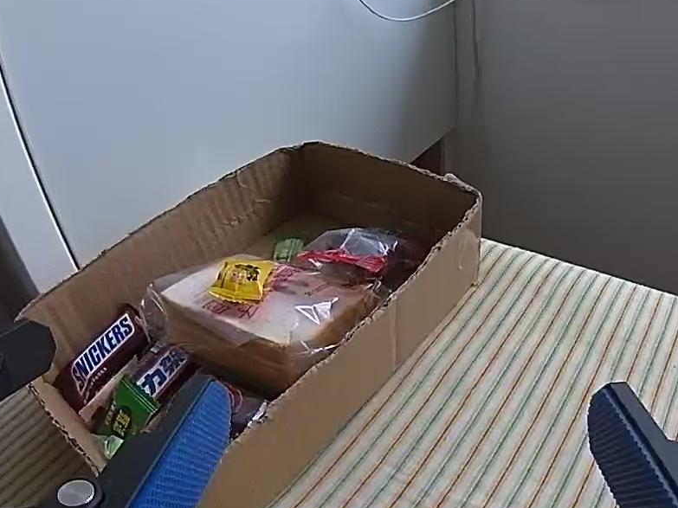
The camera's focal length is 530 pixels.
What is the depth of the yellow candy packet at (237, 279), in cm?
28.5
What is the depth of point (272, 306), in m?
0.26
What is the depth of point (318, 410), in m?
0.23
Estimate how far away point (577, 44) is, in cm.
66.5
